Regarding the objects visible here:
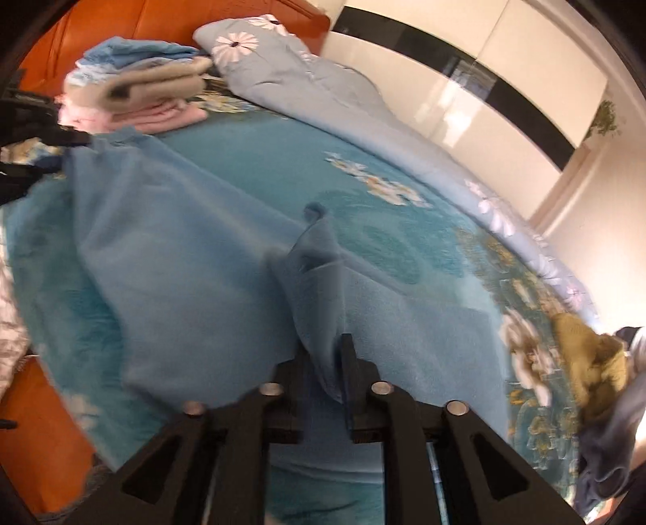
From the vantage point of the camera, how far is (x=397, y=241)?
306 millimetres

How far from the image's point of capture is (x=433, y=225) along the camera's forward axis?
0.40m

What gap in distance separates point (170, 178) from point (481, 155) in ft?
6.06

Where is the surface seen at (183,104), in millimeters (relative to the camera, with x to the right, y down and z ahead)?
(-230, -288, 291)

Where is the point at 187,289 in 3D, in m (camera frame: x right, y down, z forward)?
(-0.086, 0.008, 0.143)

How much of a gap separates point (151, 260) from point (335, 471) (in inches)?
6.97

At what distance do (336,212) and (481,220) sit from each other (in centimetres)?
46.2

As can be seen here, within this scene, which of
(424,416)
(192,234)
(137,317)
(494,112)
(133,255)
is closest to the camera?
(424,416)

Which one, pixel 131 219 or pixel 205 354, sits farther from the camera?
pixel 131 219

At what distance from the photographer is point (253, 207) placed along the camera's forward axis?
22.1 cm

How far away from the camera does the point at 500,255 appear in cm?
46.4

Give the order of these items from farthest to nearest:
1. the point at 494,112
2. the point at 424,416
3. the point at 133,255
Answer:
the point at 494,112 → the point at 133,255 → the point at 424,416

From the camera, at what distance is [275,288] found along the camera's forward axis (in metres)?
0.17

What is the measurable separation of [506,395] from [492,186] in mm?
1768

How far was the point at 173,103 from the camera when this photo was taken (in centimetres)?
27.6

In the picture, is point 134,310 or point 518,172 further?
point 518,172

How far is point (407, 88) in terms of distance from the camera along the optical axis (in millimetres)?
1263

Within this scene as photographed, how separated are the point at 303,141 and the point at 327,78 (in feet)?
2.03

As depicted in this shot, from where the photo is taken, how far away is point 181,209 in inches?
7.15

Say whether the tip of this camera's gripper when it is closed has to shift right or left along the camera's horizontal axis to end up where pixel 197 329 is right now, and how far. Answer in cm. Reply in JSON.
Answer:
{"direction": "left", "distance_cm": 7.4}

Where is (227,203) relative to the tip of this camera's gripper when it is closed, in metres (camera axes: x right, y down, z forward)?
(-0.087, -0.105, 0.080)

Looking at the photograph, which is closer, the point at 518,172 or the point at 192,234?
the point at 192,234

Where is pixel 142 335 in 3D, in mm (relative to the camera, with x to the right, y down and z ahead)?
(-102, 33, 112)

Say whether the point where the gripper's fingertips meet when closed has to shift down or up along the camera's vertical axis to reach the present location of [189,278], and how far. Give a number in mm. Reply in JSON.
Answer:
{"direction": "up", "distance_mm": 36}

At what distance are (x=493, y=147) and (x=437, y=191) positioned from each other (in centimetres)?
132.7

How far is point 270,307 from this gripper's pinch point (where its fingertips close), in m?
0.05

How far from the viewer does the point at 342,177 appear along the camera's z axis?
1.283ft
